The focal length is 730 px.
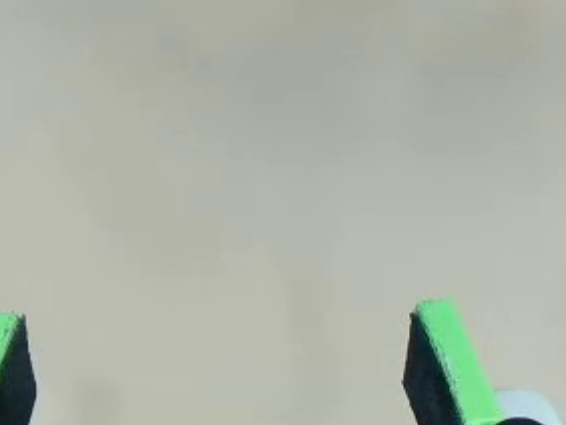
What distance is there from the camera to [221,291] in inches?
15.10

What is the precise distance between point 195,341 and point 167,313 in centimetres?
2.1

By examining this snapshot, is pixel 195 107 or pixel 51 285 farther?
pixel 195 107

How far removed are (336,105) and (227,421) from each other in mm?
193

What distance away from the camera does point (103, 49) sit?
0.434m

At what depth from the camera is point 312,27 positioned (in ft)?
1.476

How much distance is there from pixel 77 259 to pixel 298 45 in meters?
0.188

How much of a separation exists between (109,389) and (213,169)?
0.444ft

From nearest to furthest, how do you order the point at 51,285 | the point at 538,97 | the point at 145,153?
the point at 51,285 → the point at 145,153 → the point at 538,97

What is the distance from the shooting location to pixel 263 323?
14.91 inches

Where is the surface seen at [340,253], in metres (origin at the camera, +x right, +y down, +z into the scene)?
(0.031, 0.023, 0.395)

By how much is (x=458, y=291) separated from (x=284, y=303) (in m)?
0.096

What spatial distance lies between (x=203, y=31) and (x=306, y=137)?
97 mm

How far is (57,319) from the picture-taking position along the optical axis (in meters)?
0.371

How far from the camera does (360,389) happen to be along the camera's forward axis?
1.209 ft

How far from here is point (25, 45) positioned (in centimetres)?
43.3

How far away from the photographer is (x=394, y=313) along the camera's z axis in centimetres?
38.4

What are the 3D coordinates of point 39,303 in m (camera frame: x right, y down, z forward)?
(-0.130, 0.051, 0.374)

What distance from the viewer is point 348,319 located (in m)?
0.382

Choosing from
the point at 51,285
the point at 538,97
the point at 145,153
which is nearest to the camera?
the point at 51,285

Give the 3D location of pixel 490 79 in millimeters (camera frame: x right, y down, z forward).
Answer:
(132, -82, 443)

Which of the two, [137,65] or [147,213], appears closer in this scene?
[147,213]

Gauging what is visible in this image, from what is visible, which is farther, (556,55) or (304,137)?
(556,55)
